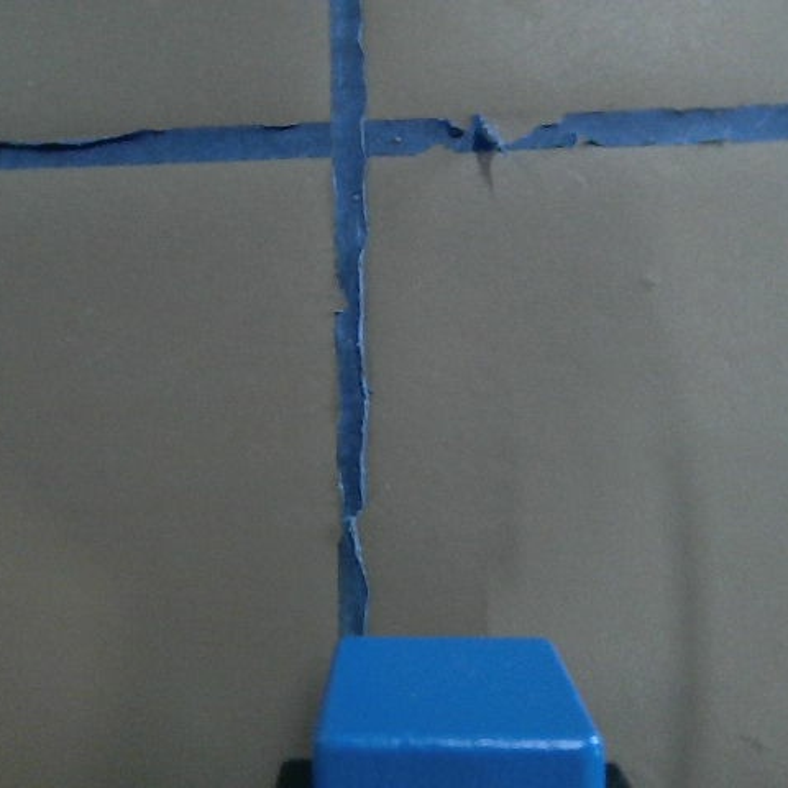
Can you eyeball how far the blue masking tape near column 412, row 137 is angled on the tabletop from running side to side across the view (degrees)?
1
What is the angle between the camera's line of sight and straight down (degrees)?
3
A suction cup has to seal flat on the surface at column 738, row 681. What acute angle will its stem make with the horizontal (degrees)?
90
